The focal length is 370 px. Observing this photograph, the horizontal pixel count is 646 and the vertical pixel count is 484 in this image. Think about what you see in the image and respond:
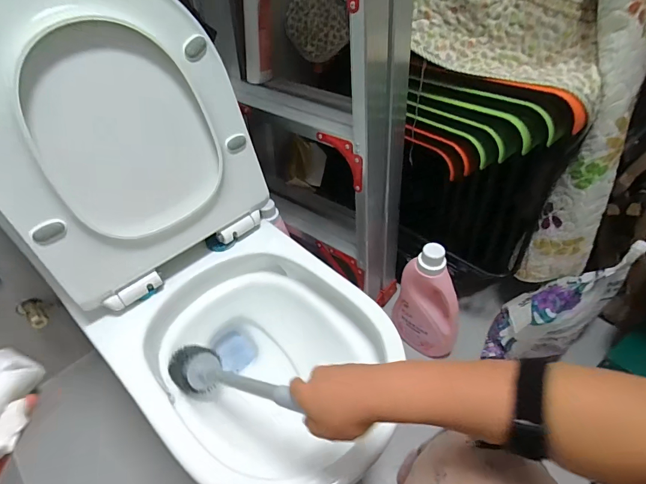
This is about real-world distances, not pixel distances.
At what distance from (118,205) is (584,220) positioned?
84.0 centimetres

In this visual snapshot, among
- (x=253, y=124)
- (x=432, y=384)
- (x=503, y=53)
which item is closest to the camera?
(x=432, y=384)

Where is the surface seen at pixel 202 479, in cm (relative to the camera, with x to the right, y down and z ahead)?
(-14.7, 28.8, 45.3)

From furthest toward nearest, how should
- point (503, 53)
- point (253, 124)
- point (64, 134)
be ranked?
point (253, 124) → point (503, 53) → point (64, 134)

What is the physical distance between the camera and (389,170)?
76.4 cm

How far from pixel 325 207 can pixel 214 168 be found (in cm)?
46.8

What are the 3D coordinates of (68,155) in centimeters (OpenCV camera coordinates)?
(-33.9, -11.6, 50.0)

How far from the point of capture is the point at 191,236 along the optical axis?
2.138 ft

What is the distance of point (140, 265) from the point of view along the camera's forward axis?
60.5cm

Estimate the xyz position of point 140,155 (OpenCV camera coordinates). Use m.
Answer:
(-0.275, -0.131, 0.566)

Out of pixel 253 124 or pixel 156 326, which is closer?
pixel 156 326

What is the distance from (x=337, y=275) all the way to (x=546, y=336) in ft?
1.623

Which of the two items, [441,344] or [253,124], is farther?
[253,124]

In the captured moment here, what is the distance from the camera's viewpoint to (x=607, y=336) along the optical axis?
101.1cm

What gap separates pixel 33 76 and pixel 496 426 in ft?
1.979

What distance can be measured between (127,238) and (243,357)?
363 mm

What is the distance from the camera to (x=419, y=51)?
0.713 metres

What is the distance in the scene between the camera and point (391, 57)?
612 mm

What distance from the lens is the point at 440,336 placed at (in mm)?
883

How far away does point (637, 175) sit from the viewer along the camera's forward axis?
811 mm

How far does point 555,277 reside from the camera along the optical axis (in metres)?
0.883

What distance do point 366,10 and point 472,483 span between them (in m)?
0.573
